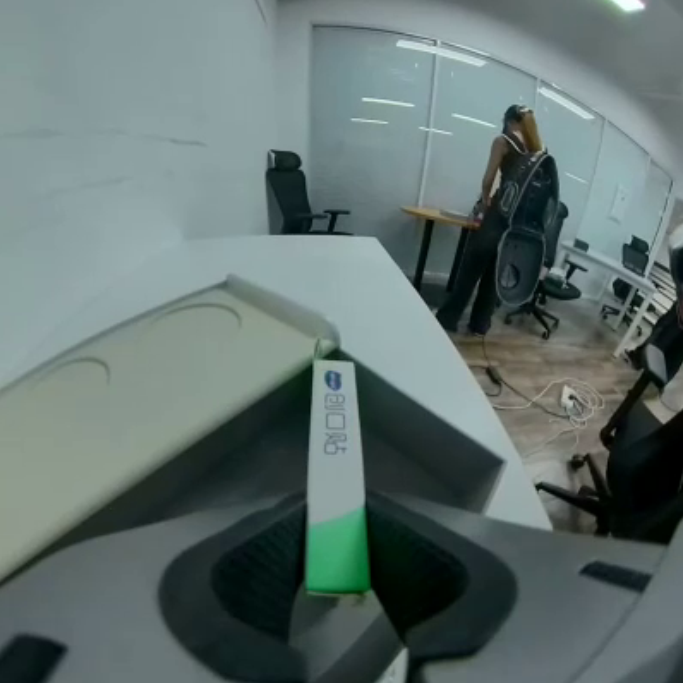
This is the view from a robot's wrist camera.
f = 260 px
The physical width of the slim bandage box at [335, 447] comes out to 0.022 m.
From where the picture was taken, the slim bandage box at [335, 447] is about 0.111 m away.
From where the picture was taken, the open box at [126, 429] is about 0.099 m away.
